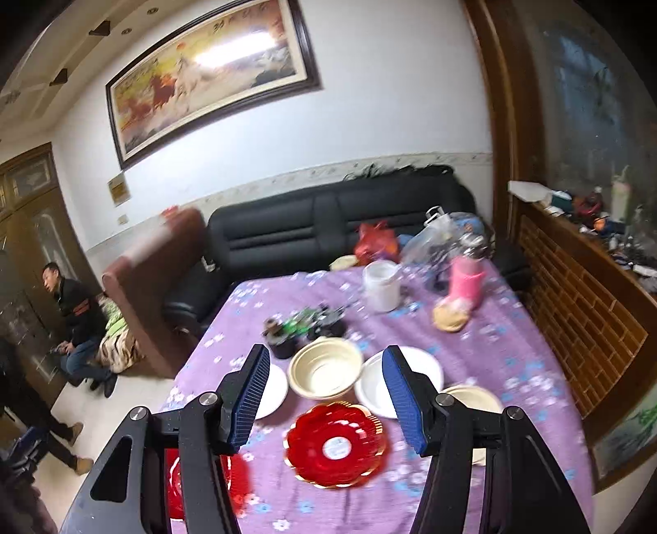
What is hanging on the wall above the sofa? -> It is a large framed picture that shows horses.
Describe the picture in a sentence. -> A gripper reaches over a table with a purple floral cloth, holding dishes, small potted plants and a pink bottle, with a black sofa behind it and people sitting off to the left.
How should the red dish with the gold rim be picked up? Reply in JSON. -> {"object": "red dish with gold rim", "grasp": "pinch the rim from one side", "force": "gentle", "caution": "keep it level and avoid bumping nearby dishes"}
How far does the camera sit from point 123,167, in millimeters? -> Around 1592 mm
